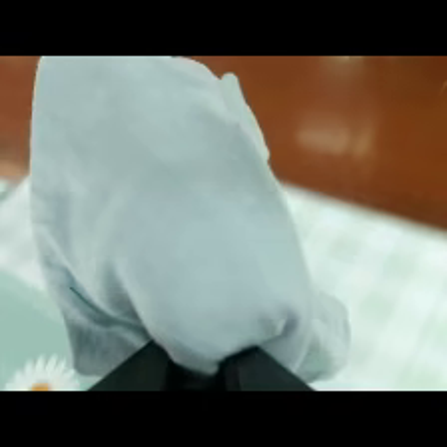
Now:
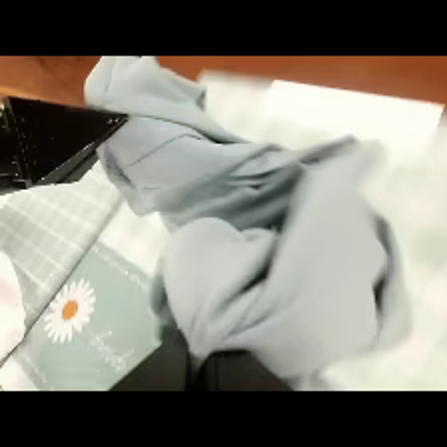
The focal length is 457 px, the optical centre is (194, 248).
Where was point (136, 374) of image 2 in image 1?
on the gripper
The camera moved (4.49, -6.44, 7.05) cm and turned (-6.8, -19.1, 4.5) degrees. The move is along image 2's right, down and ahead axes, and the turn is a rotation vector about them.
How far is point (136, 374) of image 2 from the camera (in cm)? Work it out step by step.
Same point in image 1: it moves with the camera, so can't triangulate
Estimated depth ≈ 14.1 cm
